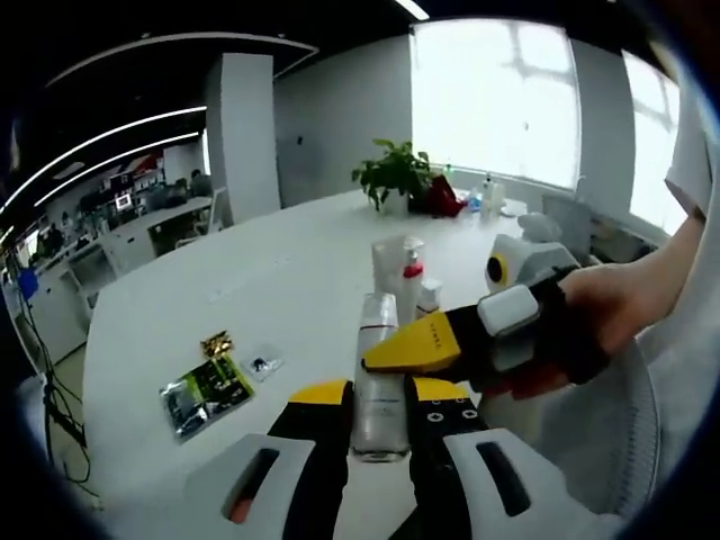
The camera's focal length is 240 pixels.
Q: If you measured from the camera, would the sachet located at (206, 392) or the spot at (264, 306) be closer?
A: sachet located at (206, 392)
Q: which one is more distant the spot at (272, 199) or the spot at (536, 180)
A: spot at (272, 199)
Q: Which is closest to the camera between the spot at (473, 122) and the spot at (536, 150)?
A: spot at (536, 150)
Q: Distance of the spot at (473, 122) relative to the spot at (536, 150)? (Unit: m)
A: 0.68
